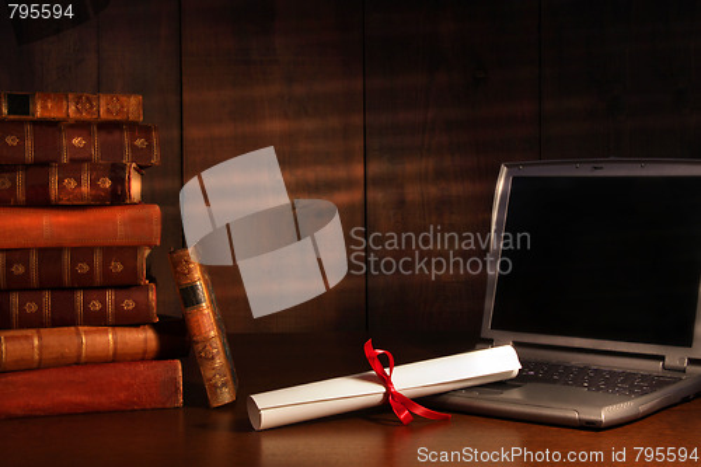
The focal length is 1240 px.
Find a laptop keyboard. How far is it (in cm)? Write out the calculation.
Position in the image: (593, 377)
Edges: (519, 372), (677, 380)
Span in the image = √((677 − 519)² + (380 − 372)²) = 158 px
Physical span ≈ 17.9 cm
Depth = focal length × physical span ÷ span in the image = 1240 × 17.9 ÷ 158 = 140.5 cm
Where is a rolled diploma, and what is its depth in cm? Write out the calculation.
Position in the image: (376, 390)
Edges: (250, 413), (516, 359)
Span in the image = √((516 − 250)² + (413 − 359)²) = 271 px
Physical span ≈ 29.1 cm
Depth = focal length × physical span ÷ span in the image = 1240 × 29.1 ÷ 271 = 133.2 cm
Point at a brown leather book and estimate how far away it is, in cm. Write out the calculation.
Position in the image: (205, 328)
Edges: (182, 248), (226, 403)
Span in the image = √((226 − 182)² + (403 − 248)²) = 161 px
Physical span ≈ 18.1 cm
Depth = focal length × physical span ÷ span in the image = 1240 × 18.1 ÷ 161 = 139.4 cm
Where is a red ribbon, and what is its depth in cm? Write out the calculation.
Position in the image: (393, 393)
Edges: (365, 342), (431, 418)
Span in the image = √((431 − 365)² + (418 − 342)²) = 101 px
Physical span ≈ 10.8 cm
Depth = focal length × physical span ÷ span in the image = 1240 × 10.8 ÷ 101 = 132.6 cm
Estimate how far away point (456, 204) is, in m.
2.075
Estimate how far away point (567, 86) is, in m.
2.050
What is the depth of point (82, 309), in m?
1.428
